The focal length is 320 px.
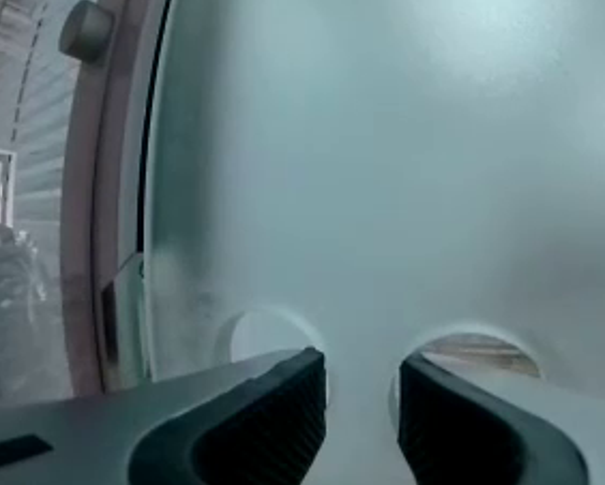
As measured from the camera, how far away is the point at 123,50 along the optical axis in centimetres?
14.2

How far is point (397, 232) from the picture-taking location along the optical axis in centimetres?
13.6

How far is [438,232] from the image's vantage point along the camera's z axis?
0.130m

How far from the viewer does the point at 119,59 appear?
0.143 meters

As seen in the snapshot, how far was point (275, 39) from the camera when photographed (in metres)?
0.155

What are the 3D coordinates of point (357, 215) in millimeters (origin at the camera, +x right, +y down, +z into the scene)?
(24, -11, 140)

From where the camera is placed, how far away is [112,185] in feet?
0.481

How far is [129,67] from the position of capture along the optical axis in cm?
14.1

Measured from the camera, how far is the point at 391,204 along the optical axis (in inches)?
5.30

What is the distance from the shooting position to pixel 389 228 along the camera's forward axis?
136 millimetres
